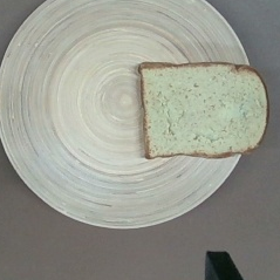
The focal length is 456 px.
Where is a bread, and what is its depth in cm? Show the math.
Position in the image: (203, 110)
Endpoints: (142, 110), (268, 108)
Apparent size = sqrt((268 - 142)^2 + (110 - 108)^2) = 126 px
Actual size: about 14.1 cm
Depth = focal length * actual size / apparent size = 456 * 14.1 / 126 = 51.0 cm
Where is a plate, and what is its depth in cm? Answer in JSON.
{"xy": [63, 108], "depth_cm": 55.7}
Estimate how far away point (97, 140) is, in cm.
56.4
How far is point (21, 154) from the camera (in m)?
0.545
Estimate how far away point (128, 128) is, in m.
0.562
